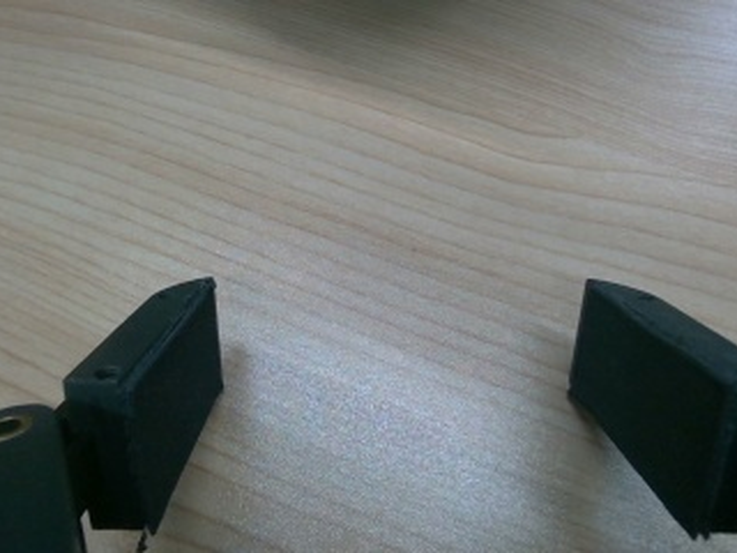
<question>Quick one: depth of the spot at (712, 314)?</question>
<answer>Approximately 116 millimetres</answer>
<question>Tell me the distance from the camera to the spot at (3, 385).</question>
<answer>Approximately 104 millimetres</answer>
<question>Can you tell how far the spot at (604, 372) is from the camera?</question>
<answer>Approximately 83 millimetres</answer>
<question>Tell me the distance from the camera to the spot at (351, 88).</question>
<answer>Approximately 149 millimetres</answer>
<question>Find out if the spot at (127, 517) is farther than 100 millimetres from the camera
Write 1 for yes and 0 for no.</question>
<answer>0</answer>
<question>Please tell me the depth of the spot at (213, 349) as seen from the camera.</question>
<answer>Approximately 85 millimetres</answer>
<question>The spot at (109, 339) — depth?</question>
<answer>Approximately 69 millimetres</answer>
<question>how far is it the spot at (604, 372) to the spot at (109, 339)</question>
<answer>Approximately 76 millimetres</answer>
